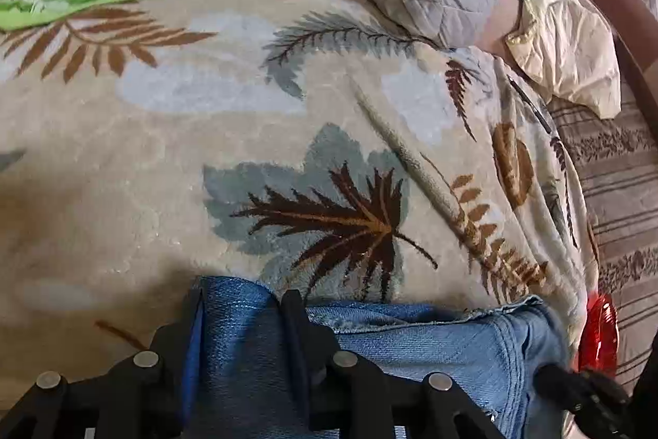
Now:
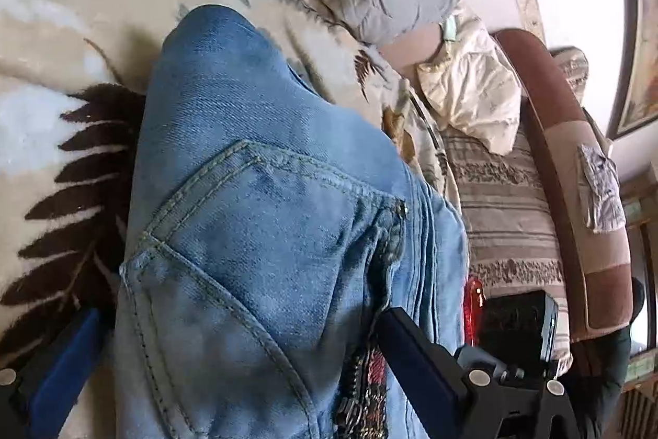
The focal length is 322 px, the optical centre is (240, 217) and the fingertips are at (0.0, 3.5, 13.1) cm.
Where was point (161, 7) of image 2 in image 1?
[178, 192]
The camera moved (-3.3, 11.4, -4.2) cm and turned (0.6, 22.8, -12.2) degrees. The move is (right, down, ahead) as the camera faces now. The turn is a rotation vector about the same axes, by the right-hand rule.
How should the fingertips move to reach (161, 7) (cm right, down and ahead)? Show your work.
Same point in image 1: (178, 192)
Lens distortion: too large to triangulate
Depth ≈ 17.1 cm
Right of the camera ≈ -5.1 cm
Down from the camera ≈ -13.5 cm
From the fingertips = (right, down, depth) - fingertips = (-5.1, -13.5, 17.1) - (0.0, 3.5, 13.1) = (-5.1, -17.0, 4.0) cm
Is that point where the fingertips would close? no
